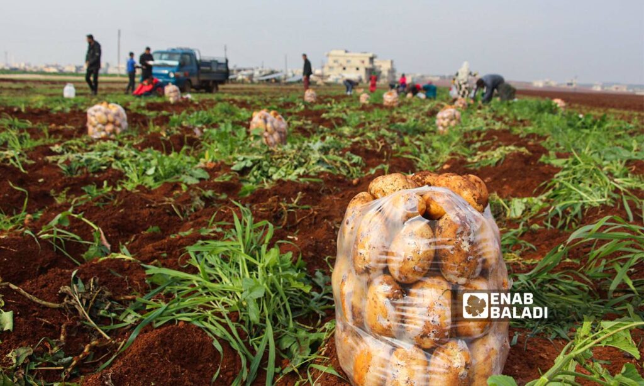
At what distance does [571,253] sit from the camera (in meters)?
2.82

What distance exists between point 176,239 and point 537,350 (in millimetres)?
2138

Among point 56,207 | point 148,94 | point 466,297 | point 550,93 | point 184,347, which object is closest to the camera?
point 466,297

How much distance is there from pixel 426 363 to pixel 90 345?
144 centimetres

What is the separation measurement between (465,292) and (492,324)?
0.16 m

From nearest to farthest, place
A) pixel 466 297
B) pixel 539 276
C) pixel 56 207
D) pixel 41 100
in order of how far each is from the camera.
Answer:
pixel 466 297 < pixel 539 276 < pixel 56 207 < pixel 41 100

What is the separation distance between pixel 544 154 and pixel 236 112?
6.96m

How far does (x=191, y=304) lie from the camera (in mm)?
2193

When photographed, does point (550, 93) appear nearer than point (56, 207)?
No

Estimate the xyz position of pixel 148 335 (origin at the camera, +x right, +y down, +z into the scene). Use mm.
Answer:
(-761, 624, 2006)

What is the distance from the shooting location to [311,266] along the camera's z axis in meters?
2.76

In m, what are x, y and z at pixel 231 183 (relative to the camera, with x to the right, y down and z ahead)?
(-0.82, -0.09, 4.14)

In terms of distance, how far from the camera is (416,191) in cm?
166

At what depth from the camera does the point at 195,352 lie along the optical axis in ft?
6.54

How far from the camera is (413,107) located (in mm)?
15219

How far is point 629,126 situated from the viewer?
10.7 m

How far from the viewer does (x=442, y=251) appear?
4.96 ft

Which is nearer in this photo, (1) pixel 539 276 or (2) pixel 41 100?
(1) pixel 539 276

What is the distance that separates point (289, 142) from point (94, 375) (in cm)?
501

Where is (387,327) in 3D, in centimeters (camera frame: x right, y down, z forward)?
(22, 45, 155)

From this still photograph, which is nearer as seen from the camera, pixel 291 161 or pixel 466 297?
pixel 466 297

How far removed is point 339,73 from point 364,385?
74.6 m

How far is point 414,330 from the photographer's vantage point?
1513 mm
